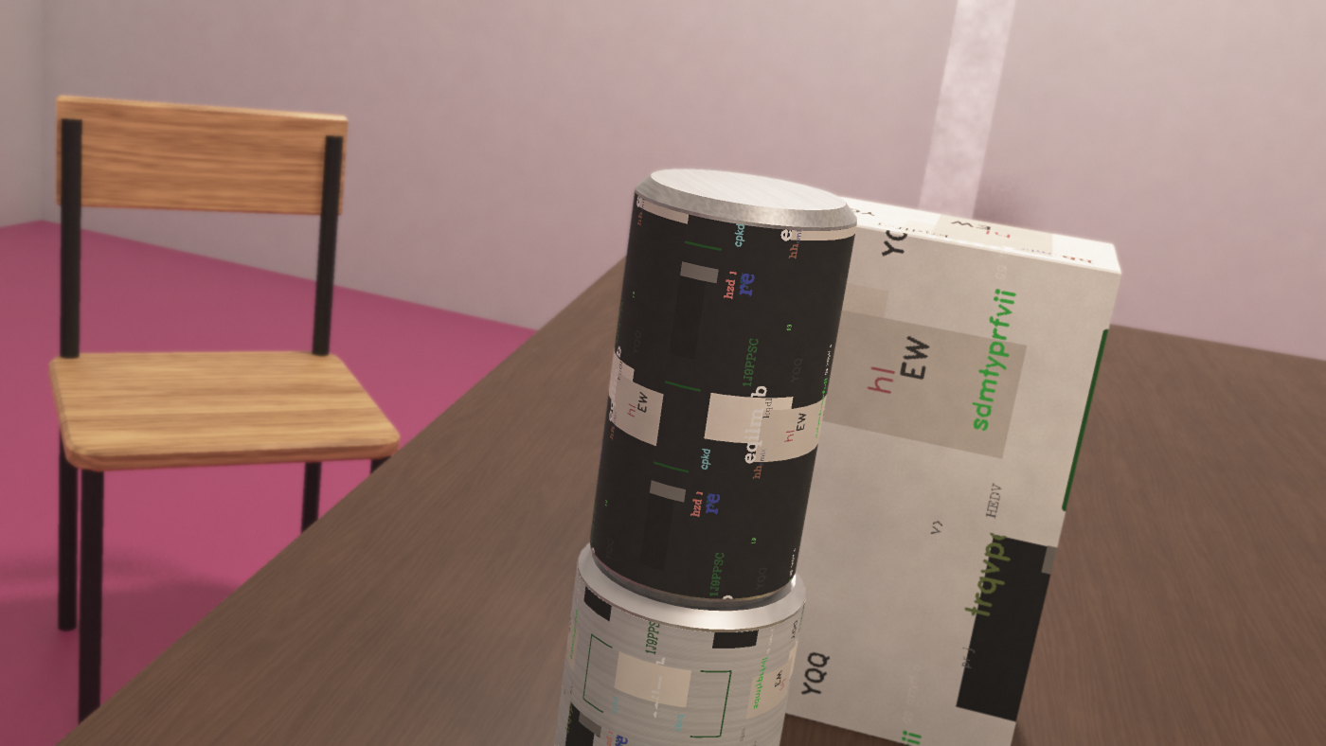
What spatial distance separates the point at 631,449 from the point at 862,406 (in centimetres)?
15.5

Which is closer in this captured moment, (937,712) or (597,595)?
(597,595)

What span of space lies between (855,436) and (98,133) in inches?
69.45

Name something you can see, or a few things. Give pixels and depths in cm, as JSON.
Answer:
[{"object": "can", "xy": [719, 383], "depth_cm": 38.8}]

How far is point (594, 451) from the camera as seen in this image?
2.768ft

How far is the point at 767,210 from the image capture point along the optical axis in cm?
37.7

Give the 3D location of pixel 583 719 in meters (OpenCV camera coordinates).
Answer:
(-0.025, 0.109, 0.432)

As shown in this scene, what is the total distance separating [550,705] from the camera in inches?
21.90

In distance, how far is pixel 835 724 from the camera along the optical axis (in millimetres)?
569

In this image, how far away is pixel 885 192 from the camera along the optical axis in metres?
3.839

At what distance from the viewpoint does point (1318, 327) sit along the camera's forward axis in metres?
3.567

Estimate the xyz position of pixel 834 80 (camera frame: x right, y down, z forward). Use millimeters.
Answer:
(476, -809, 3810)

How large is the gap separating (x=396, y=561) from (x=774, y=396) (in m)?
0.325

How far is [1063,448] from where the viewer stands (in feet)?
1.693

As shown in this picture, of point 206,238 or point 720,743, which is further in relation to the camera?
point 206,238

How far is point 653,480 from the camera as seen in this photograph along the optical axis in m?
0.401

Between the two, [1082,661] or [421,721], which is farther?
[1082,661]

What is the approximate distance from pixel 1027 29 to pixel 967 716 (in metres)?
3.346
